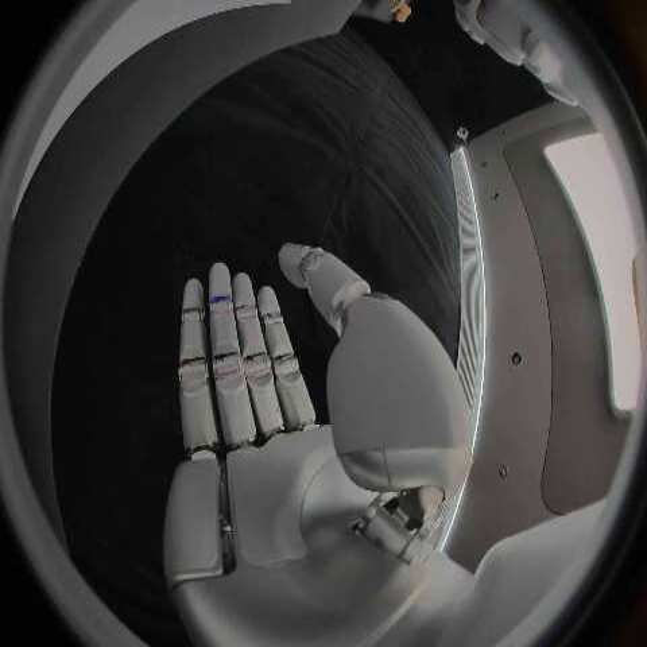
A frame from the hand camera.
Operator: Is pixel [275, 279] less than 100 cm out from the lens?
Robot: yes
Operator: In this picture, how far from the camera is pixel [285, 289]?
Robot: 54 cm
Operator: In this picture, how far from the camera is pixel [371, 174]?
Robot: 84 cm
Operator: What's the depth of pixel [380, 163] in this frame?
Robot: 90 cm
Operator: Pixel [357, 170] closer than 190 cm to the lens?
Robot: yes
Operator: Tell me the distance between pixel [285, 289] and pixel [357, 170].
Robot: 66 cm
